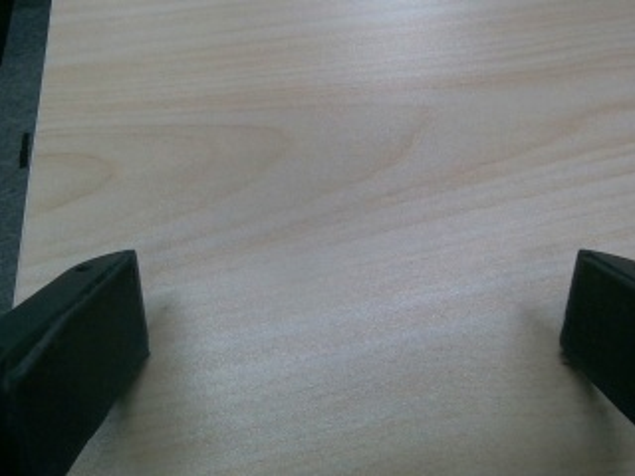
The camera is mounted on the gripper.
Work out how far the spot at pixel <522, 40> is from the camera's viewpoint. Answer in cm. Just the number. 14.4
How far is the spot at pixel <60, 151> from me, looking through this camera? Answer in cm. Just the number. 12.0
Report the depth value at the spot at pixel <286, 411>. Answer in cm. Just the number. 9.1
